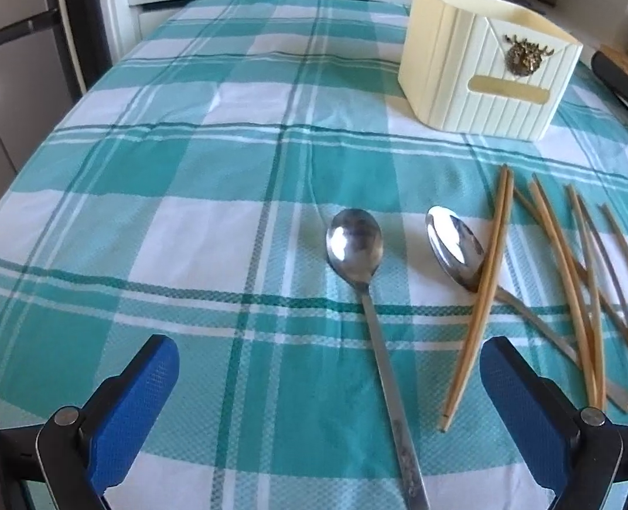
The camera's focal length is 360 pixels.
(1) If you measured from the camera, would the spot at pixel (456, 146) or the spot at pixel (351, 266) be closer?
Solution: The spot at pixel (351, 266).
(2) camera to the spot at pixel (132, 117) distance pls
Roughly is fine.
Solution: Roughly 0.32 meters.
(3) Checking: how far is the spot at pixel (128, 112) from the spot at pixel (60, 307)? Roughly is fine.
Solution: Roughly 0.23 meters.
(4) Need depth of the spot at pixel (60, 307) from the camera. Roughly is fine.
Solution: Roughly 0.19 meters.
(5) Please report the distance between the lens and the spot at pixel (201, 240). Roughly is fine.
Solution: Roughly 0.23 meters.
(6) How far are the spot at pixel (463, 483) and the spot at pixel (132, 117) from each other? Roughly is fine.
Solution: Roughly 0.40 meters.
